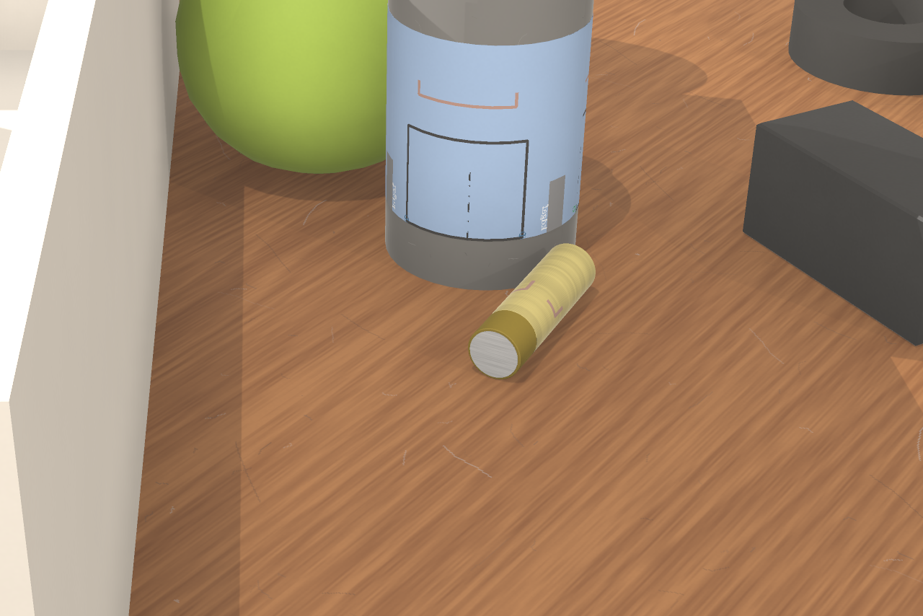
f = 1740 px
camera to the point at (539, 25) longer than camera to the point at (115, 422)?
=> Yep
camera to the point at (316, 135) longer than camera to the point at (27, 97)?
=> Yep
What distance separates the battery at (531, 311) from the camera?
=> 17.1in
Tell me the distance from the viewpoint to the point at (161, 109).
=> 19.3in
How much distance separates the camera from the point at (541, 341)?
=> 17.2in
